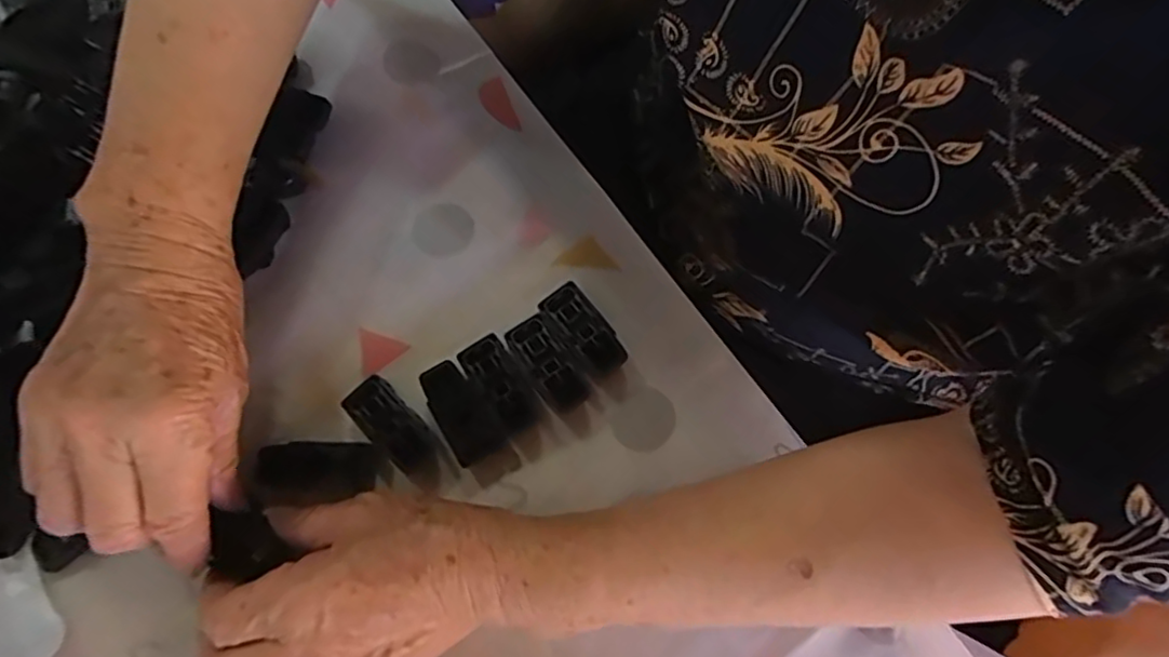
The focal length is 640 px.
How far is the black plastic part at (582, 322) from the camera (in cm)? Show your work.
Endpoints: (554, 291), (618, 368)
Actual size: about 5.1 cm
Apparent size = sqrt((618 - 554)^2 + (368 - 291)^2) = 100 px
Depth = focal length * actual size / apparent size = 640 * 5.1 / 100 = 32.6 cm
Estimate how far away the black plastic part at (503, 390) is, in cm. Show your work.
Endpoints: (474, 342), (529, 427)
Actual size: about 5.0 cm
Apparent size = sqrt((529 - 474)^2 + (427 - 342)^2) = 101 px
Depth = focal length * actual size / apparent size = 640 * 5.0 / 101 = 31.7 cm
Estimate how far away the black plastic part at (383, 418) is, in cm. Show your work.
Endpoints: (356, 386), (429, 465)
Actual size: about 5.3 cm
Apparent size = sqrt((429 - 356)^2 + (465 - 386)^2) = 108 px
Depth = focal length * actual size / apparent size = 640 * 5.3 / 108 = 31.4 cm
